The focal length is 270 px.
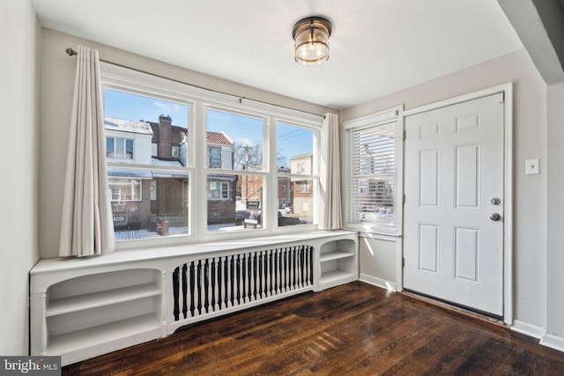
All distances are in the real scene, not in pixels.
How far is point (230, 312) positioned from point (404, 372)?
1.61 meters

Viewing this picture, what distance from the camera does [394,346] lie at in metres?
2.17

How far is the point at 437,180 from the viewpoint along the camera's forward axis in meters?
3.01

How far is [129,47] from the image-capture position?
2436 millimetres

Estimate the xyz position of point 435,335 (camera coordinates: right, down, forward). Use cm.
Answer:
(132, 127, 232)

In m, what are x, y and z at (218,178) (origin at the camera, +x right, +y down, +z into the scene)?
(-0.72, -0.11, 3.09)

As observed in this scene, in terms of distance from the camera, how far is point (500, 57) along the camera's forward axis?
254cm

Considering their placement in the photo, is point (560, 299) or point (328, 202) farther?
point (328, 202)

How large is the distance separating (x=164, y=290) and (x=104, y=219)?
0.77 metres

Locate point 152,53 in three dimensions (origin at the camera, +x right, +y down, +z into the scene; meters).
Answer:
(-1.22, -1.27, 2.54)

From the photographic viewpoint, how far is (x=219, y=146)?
3.12 meters

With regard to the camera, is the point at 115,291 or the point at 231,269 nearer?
the point at 115,291

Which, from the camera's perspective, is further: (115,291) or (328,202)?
(328,202)

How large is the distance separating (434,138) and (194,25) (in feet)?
8.78

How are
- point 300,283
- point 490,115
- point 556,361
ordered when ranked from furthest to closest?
point 300,283, point 490,115, point 556,361

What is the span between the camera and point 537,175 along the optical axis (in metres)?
2.32

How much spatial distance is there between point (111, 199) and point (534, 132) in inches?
150

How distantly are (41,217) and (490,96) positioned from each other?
4107mm

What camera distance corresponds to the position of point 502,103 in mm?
2533

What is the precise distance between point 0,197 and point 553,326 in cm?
376

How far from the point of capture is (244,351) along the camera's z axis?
6.89 ft

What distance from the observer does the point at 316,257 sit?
11.1ft

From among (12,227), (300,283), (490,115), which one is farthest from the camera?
(300,283)
